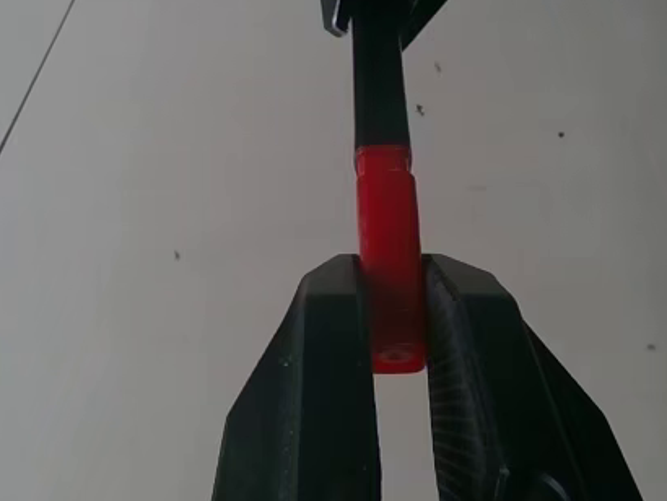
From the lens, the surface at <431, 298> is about 8.9 cm away.
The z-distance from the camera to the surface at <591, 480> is 6.2 cm.
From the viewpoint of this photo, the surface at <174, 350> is 19.0 cm away.
